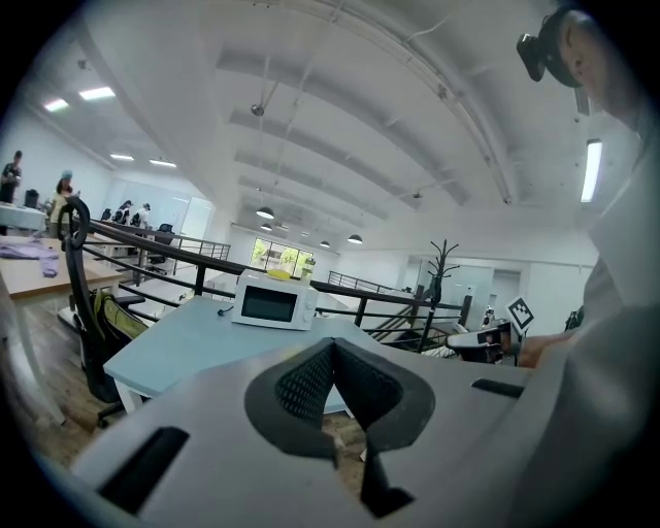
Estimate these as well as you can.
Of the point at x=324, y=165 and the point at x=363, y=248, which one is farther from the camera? point at x=363, y=248
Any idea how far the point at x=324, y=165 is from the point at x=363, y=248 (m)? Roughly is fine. 3.7
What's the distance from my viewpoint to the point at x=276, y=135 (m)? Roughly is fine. 2.7
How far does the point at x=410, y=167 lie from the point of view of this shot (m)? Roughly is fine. 2.9
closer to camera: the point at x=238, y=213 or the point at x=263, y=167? point at x=263, y=167
